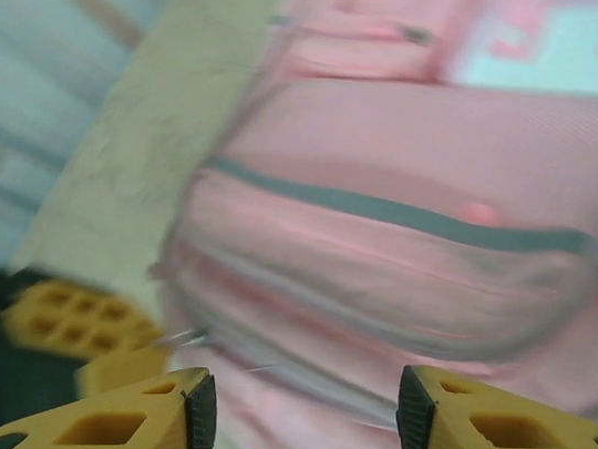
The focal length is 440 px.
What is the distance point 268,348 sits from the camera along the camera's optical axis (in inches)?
8.37

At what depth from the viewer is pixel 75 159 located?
0.606m

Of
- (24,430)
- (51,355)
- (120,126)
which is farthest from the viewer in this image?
(120,126)

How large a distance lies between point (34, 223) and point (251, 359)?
1.707ft

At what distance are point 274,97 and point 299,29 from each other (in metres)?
0.068

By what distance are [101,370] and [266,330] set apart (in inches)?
3.01

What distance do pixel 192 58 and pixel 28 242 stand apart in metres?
0.334

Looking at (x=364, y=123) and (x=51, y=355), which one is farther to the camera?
(x=364, y=123)

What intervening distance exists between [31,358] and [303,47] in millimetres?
276

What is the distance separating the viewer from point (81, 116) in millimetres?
651

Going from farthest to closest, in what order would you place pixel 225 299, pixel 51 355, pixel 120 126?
pixel 120 126 → pixel 225 299 → pixel 51 355

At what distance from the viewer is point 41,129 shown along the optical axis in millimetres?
619

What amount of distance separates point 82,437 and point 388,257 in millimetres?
165

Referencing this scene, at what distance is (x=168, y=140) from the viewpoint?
1.665 ft

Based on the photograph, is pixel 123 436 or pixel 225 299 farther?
pixel 225 299

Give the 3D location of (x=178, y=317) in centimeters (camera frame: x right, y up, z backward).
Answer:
(-7.0, -5.4, -25.5)

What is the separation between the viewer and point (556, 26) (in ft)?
0.794

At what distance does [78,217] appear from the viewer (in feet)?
1.801

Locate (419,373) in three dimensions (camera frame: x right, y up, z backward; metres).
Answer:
(0.024, -0.029, -0.085)

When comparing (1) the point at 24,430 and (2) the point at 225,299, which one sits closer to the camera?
(1) the point at 24,430

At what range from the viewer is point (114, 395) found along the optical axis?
3.02 inches

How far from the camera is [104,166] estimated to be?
55.9 centimetres

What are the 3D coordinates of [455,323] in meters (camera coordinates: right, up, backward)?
(0.069, -0.043, -0.190)
